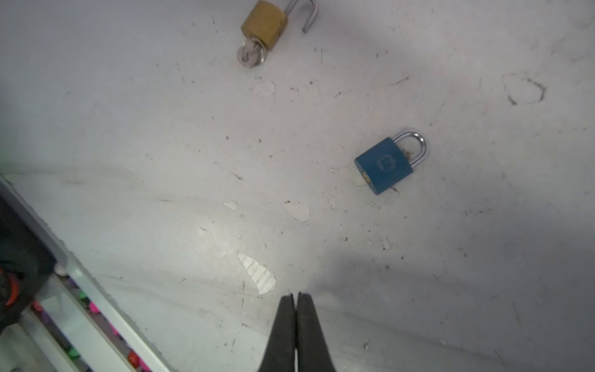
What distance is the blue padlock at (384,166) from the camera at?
12.9cm
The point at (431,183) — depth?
13.5cm
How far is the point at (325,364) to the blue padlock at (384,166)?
9.8cm
